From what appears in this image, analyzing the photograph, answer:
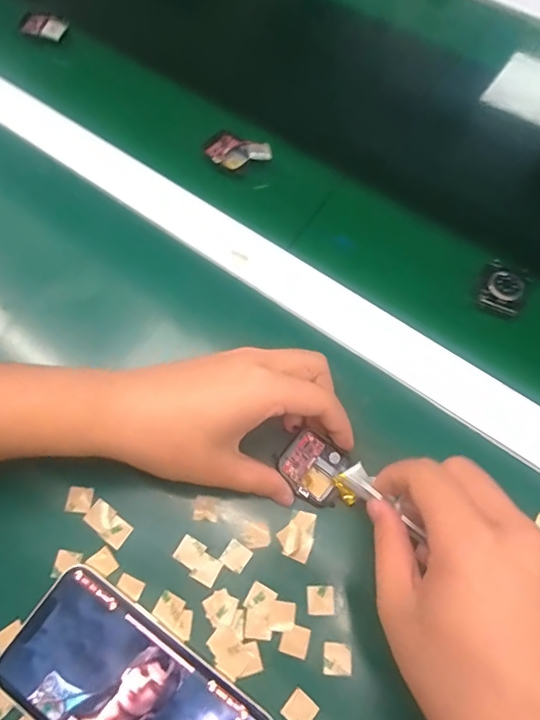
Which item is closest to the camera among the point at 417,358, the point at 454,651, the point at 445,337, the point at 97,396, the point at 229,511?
the point at 454,651

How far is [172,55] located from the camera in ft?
4.154

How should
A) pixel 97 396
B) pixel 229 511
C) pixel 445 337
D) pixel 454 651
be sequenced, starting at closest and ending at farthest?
pixel 454 651, pixel 97 396, pixel 229 511, pixel 445 337

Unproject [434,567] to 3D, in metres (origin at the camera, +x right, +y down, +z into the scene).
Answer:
(0.068, 0.086, 0.195)

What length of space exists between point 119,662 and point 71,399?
14.5cm

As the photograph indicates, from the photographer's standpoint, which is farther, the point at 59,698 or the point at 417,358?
the point at 417,358

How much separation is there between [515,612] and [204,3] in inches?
57.08

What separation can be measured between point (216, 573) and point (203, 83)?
1371 mm

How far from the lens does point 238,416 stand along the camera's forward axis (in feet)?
0.806

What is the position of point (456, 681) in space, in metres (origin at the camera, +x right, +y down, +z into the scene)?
(0.072, 0.125, 0.182)

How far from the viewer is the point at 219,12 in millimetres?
1192

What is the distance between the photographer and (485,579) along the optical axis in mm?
184

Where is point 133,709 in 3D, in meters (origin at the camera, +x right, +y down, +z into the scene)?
(-0.072, 0.184, 0.246)

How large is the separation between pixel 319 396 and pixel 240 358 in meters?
0.050

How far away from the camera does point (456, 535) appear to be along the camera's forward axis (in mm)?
193

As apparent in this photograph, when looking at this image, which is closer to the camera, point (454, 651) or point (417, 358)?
point (454, 651)

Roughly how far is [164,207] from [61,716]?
0.581 meters

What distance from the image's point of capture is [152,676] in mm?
252

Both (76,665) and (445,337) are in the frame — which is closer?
(76,665)

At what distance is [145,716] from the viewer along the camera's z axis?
0.245 meters

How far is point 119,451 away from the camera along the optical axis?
0.244 meters

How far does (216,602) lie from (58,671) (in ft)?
0.293

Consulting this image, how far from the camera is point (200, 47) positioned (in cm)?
124.3
